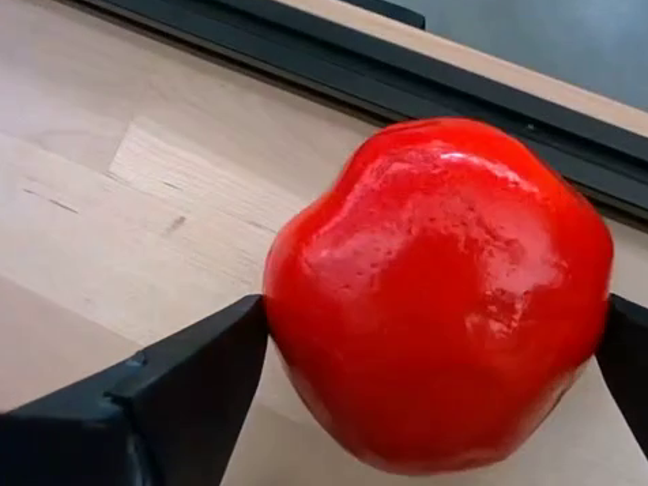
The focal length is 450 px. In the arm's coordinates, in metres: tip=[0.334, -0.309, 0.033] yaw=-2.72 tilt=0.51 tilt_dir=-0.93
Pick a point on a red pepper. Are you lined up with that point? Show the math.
Red pepper: pixel (439, 267)
Going straight down, the gripper lands at: (428, 316)
Gap right in the image ≈ 0.002 m
Gap up in the image ≈ 0.010 m
Image right, in the arm's axes = (cos(yaw), sin(yaw)) = (cos(-2.72), sin(-2.72)) = (-0.912, -0.409)
Image up, in the arm's axes = (-sin(yaw), cos(yaw)) = (0.409, -0.912)
Move = gap right * image right + gap up * image up = 0.002 * (-0.912, -0.409) + 0.010 * (0.409, -0.912) = (0.002, -0.010) m
New position = tip + move = (0.334, -0.309) + (0.002, -0.010) = (0.336, -0.319) m
Length of the move = sqrt(0.002^2 + (-0.010)^2) = 0.010 m
Lined up (within 0.02 m)? 0.010 < 0.02, so yes
